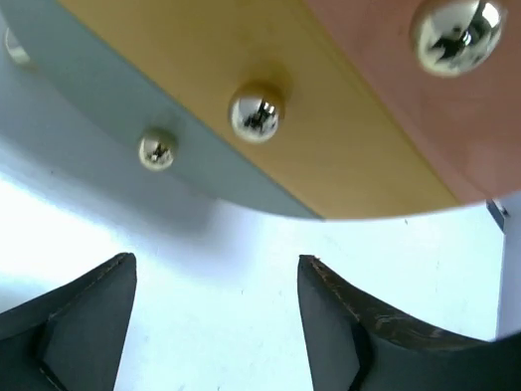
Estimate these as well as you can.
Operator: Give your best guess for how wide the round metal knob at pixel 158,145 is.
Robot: 0.7in
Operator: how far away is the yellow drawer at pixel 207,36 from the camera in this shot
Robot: 5.3in
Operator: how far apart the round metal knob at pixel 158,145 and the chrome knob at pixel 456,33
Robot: 5.8in
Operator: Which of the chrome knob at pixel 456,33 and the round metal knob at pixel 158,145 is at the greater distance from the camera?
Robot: The round metal knob
